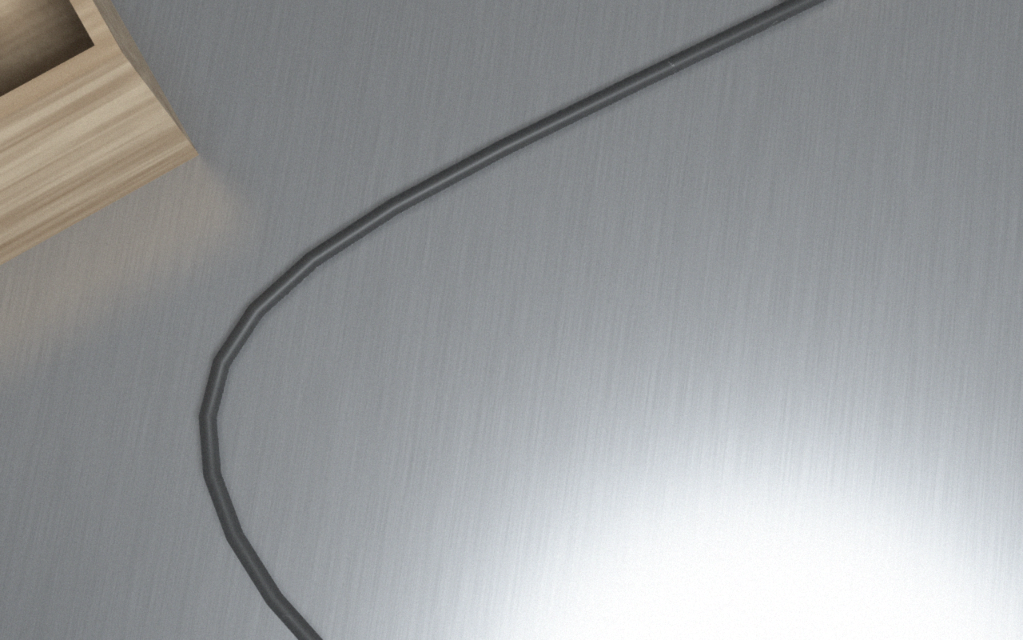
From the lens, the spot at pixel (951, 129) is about 0.442m away.
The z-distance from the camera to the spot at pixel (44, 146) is 0.378m.
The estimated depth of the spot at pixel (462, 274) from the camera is 0.434m.
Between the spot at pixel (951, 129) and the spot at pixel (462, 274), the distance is 0.161m.
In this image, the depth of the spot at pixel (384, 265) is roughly 0.434m.
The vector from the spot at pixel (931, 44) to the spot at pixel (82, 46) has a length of 0.270m.
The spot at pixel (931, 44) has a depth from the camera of 0.447m.
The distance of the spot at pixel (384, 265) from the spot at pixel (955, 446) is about 0.182m.
